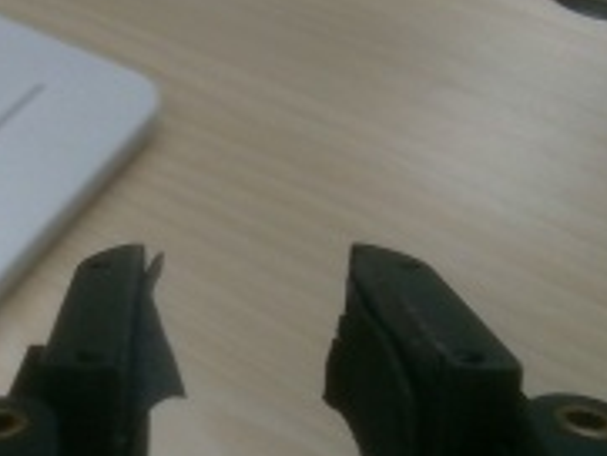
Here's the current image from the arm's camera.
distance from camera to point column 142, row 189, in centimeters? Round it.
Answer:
23 cm
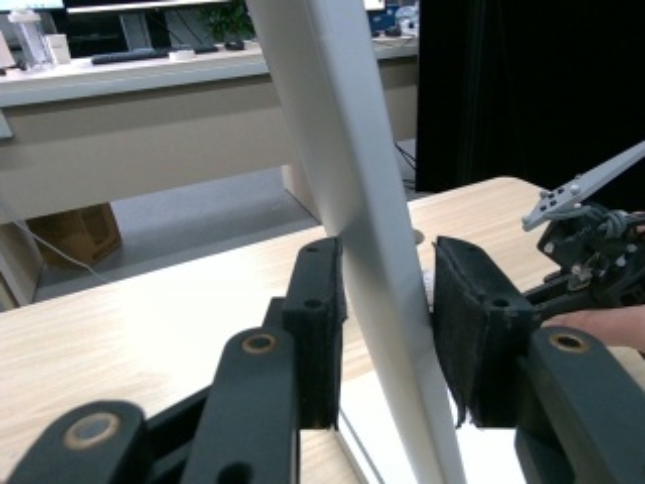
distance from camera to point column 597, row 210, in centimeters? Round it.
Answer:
24 cm
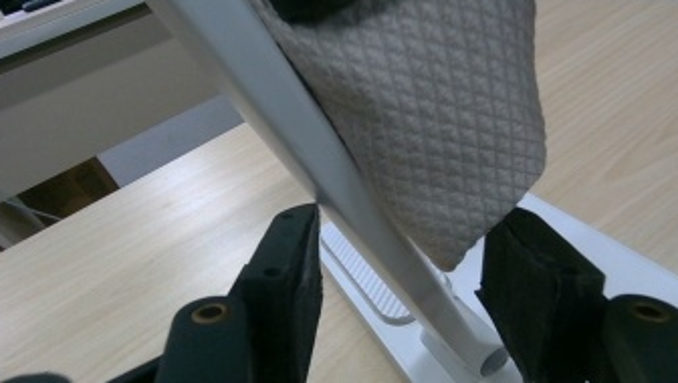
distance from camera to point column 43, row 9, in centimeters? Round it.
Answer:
142 cm
